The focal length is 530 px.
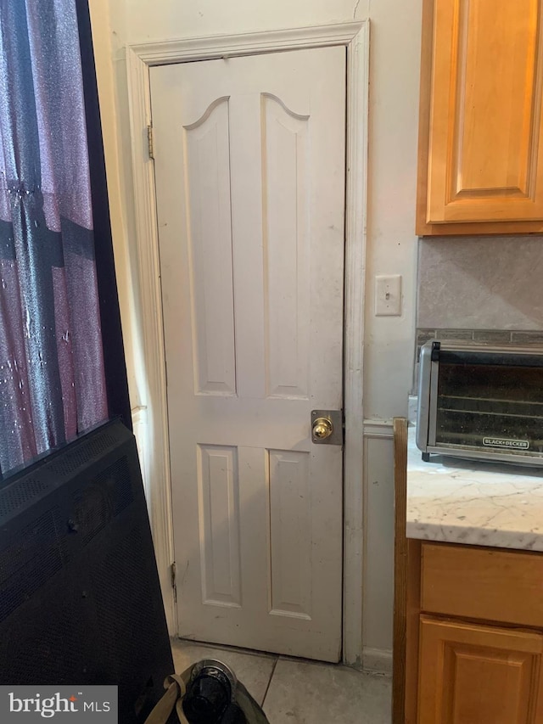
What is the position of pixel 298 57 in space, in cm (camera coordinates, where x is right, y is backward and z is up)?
(8, -155, 89)

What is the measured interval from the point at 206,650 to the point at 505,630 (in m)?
1.26

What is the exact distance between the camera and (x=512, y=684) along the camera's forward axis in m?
1.05

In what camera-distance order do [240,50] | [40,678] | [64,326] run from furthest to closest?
[240,50], [64,326], [40,678]

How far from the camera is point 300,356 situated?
1708 mm

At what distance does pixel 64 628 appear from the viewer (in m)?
1.03

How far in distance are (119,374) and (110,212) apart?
559mm

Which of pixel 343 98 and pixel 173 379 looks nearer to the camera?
pixel 343 98

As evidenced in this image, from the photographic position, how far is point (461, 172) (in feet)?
4.00

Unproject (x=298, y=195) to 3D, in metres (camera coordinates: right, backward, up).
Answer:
(0.08, -1.63, 0.51)

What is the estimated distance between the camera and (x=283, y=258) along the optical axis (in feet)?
5.49

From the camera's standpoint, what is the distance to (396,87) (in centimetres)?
151

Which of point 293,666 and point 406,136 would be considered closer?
point 406,136

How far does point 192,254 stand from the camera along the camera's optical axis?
1744 mm

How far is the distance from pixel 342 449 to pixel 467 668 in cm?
75

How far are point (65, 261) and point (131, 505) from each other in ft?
2.07

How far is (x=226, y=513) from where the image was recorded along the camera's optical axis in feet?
6.13

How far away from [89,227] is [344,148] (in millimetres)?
769

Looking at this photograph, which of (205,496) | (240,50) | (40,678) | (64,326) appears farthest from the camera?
(205,496)

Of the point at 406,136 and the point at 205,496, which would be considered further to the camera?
the point at 205,496

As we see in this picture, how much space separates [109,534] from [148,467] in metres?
0.67

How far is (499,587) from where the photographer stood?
1.03 m

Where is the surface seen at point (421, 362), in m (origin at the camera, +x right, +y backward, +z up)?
(0.36, -1.29, 0.00)
